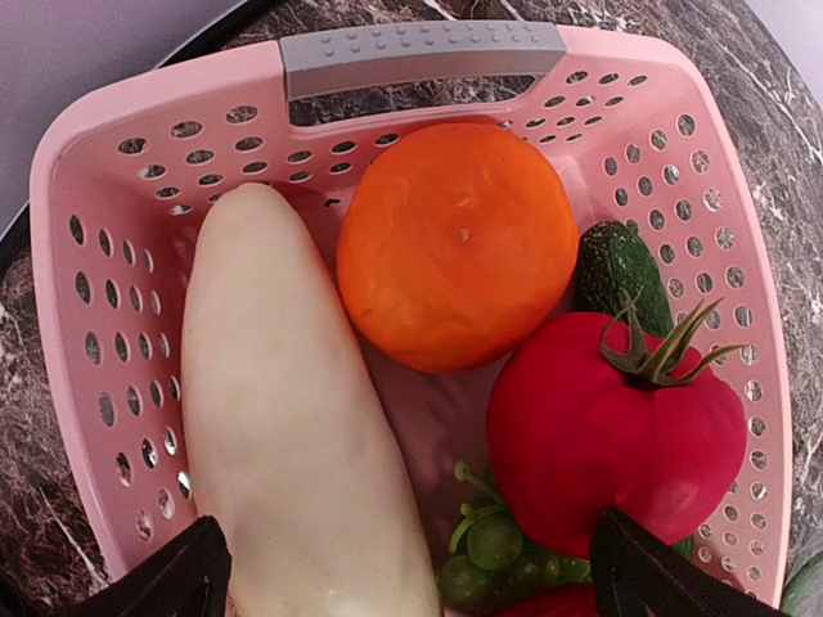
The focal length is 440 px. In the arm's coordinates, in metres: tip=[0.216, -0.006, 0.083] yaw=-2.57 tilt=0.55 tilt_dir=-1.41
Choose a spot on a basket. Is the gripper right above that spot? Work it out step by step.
Basket: at (133, 163)
Where the gripper would land: (393, 515)
Error right in the picture ≈ -0.073 m
Error up in the picture ≈ 0.096 m
Picture right, in the arm's axes = (cos(yaw), sin(yaw)) = (cos(-2.57), sin(-2.57)) = (-0.841, -0.541)
Picture up, in the arm's axes = (-sin(yaw), cos(yaw)) = (0.541, -0.841)
Move = error right * picture right + error up * picture up = -0.073 * (-0.841, -0.541) + 0.096 * (0.541, -0.841) = (0.113, -0.041) m
Goal = tip + move = (0.216, -0.006) + (0.113, -0.041) = (0.329, -0.047) m
Length of the move = sqrt(0.113^2 + (-0.041)^2) = 0.120 m
Lined up (within 0.02 m)? 0.120 >= 0.02, so no
